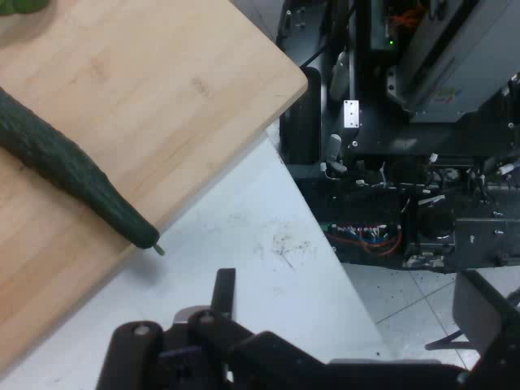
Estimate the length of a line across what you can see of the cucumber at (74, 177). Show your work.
Actual size ≈ 3.2 cm
Opposite edges: (65, 191), (90, 157)
Size in the image = sqrt((90 - 65)^2 + (191 - 157)^2) = 42 px
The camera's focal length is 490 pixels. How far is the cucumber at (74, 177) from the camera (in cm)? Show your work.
Depth = focal length * actual size / size in the image = 490 * 3.2 / 42 = 37.3 cm
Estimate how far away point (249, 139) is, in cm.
40.2
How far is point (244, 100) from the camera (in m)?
0.408
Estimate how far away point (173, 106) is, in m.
0.407
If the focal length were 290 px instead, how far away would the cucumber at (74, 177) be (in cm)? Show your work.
Depth = focal length * actual size / size in the image = 290 * 3.2 / 42 = 22.1 cm
